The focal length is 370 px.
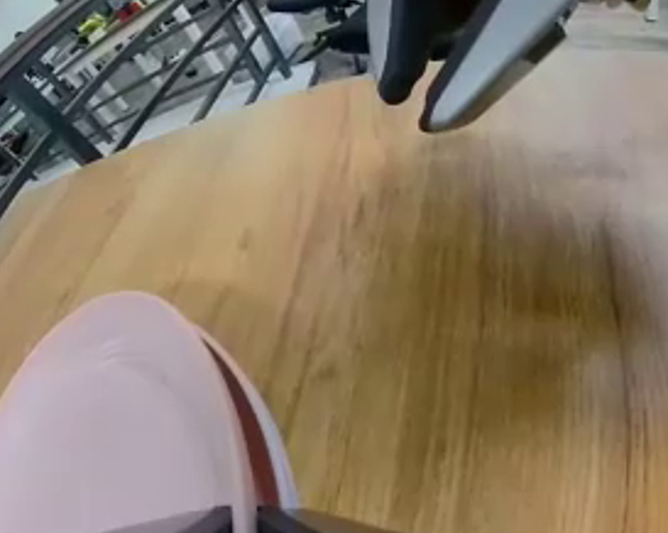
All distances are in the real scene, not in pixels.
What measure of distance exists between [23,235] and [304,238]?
48.4cm

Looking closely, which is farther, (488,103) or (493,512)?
(488,103)

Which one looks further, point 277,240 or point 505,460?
point 277,240

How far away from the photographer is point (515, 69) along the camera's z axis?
0.489ft

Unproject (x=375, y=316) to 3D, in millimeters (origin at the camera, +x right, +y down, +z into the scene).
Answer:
(21, 25, 187)

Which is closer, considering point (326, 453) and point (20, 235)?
point (326, 453)

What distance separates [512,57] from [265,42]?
1977 mm

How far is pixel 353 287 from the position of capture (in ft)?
0.660

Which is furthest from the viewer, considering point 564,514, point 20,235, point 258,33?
point 258,33

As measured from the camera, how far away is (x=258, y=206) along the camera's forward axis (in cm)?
27.1

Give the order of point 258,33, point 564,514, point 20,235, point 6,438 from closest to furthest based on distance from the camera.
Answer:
point 564,514 < point 6,438 < point 20,235 < point 258,33

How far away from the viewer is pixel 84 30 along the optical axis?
2014 millimetres

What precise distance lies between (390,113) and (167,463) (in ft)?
0.920

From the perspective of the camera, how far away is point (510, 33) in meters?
0.142

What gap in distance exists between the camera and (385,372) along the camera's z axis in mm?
167

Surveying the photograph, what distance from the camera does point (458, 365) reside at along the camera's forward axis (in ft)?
0.526

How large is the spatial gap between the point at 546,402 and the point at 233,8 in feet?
6.464

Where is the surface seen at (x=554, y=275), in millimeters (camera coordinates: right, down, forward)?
(105, 1, 173)

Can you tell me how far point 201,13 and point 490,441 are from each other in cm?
229.3

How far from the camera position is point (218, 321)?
21.4cm

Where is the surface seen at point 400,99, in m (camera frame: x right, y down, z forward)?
(0.037, -0.090, 0.201)

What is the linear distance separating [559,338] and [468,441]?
6.0 centimetres

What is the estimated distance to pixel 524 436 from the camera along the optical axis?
5.33 inches
